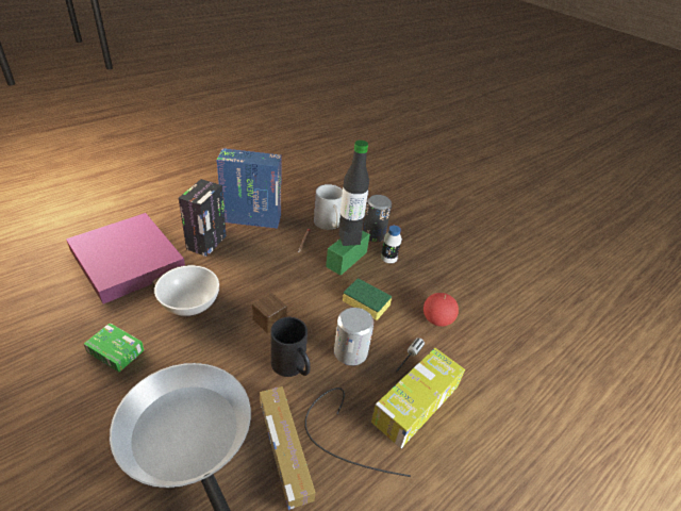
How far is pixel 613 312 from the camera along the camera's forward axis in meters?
1.231

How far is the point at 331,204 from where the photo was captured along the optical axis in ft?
4.345

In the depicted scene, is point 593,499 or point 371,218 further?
point 371,218

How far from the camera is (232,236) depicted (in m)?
1.318

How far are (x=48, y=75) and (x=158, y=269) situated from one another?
1387 mm

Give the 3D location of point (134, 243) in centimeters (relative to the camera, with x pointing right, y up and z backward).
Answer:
(-51.6, 3.1, -120.3)

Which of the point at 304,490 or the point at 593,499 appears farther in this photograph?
the point at 593,499

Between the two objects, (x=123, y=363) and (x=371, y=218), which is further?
(x=371, y=218)

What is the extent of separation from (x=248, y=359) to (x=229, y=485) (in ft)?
0.866

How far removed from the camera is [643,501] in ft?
2.845

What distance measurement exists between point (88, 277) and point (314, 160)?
833 millimetres

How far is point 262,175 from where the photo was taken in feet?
4.105

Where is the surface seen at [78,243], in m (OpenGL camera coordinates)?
(-0.647, 0.030, -1.184)

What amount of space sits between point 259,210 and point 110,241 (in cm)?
38.3

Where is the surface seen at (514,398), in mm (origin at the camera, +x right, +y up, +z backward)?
(365, -300, -1008)

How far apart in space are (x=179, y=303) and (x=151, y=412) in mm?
278

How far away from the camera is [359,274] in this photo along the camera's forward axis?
1.252m

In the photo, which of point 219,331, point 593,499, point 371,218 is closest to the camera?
point 593,499

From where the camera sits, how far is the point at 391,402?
2.945ft

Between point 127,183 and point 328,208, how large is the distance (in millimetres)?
635

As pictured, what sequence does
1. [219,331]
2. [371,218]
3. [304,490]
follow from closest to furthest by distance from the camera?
[304,490] → [219,331] → [371,218]

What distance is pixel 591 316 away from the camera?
121.2 centimetres

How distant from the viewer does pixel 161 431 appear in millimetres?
879
